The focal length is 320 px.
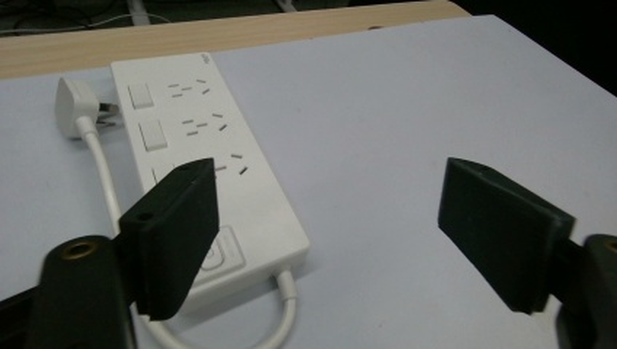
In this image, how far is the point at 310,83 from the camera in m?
0.341

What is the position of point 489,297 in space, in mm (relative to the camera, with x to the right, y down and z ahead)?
(135, 91, 231)

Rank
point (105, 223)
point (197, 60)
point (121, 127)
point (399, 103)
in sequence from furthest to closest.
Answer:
point (399, 103)
point (197, 60)
point (121, 127)
point (105, 223)

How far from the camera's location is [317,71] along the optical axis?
35.6 centimetres

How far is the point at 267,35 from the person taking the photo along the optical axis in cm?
42.5

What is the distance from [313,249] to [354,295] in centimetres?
4.2

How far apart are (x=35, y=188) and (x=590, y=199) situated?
483 millimetres

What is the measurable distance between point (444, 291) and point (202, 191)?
0.667 feet

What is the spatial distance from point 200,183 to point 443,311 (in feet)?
0.659

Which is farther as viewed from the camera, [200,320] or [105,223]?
[105,223]

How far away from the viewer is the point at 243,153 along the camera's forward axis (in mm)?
234

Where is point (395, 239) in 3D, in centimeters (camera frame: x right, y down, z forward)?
(6.8, 5.1, 24.5)

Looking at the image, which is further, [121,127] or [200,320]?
[121,127]

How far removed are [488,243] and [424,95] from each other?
1.058 feet

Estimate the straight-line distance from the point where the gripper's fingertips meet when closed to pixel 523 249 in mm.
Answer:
57

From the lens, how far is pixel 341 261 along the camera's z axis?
22.5 cm

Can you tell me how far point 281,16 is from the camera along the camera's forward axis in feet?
1.524

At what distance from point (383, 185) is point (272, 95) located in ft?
0.464

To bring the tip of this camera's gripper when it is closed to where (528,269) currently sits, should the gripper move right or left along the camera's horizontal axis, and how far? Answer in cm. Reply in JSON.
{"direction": "right", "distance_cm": 4.2}

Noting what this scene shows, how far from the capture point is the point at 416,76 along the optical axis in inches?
15.59

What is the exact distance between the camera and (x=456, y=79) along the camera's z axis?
41.1 cm

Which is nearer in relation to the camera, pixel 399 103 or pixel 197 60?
pixel 197 60

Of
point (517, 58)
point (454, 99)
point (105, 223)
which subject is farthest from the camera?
point (517, 58)

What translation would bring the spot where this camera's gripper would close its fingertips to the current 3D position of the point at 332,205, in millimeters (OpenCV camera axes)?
(10, 19, 139)

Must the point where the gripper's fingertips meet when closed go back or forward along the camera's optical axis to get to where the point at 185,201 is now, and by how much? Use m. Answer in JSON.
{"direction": "back", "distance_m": 0.032}

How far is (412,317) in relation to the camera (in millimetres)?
210

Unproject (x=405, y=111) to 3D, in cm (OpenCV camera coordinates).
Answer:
(10.8, -6.9, 34.6)
